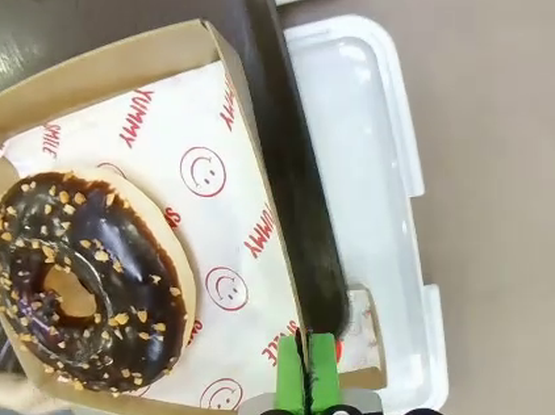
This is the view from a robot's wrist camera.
Looking at this photo, what's the depth of pixel (314, 134)? [inches] Just the number.
18.0
distance from camera to pixel (403, 30)? [inches] Just the number.
16.8
So how far away from us is pixel (414, 314) in this picture? [inches] Just the number.
19.7
camera to pixel (476, 79) distance pls
[inches] Just the number.
16.9
what is distance of pixel (454, 258) to the camera
[inches] Just the number.
19.1
How far is pixel (420, 305) from where the picture was taken? [inches] Just the number.
19.2
